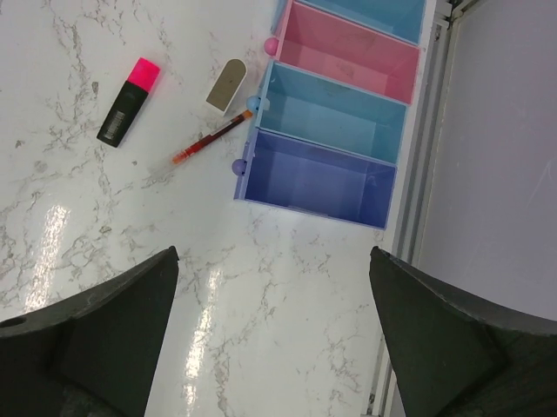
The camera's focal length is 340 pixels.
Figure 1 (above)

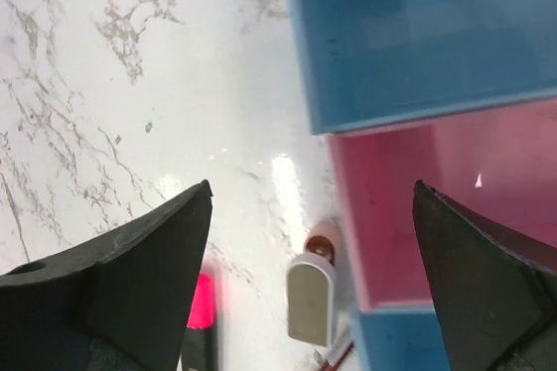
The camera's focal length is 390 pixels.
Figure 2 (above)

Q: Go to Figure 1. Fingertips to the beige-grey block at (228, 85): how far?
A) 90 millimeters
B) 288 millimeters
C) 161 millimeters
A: B
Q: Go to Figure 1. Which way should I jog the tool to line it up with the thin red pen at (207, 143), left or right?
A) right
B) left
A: B
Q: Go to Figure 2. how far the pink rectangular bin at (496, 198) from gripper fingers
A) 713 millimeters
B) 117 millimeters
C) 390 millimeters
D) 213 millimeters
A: B
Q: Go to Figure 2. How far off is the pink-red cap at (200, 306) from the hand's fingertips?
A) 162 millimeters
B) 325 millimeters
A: A
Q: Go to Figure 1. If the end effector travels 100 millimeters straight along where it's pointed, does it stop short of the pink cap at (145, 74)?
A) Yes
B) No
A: A
